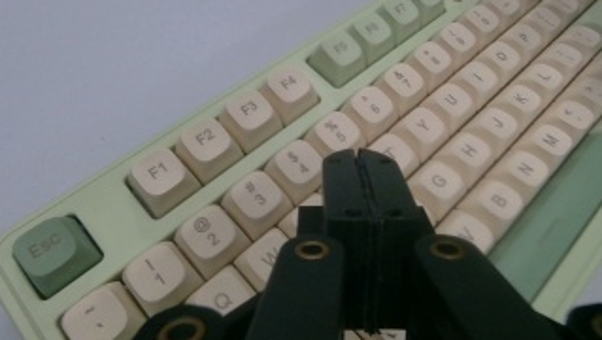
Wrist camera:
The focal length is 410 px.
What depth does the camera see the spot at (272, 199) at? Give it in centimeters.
13.6 centimeters
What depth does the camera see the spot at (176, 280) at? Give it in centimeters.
12.2 centimeters
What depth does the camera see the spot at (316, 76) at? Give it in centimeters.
17.0 centimeters
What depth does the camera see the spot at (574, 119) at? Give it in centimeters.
16.1 centimeters
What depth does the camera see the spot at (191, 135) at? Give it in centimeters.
14.1 centimeters
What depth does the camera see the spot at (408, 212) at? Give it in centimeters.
7.4 centimeters
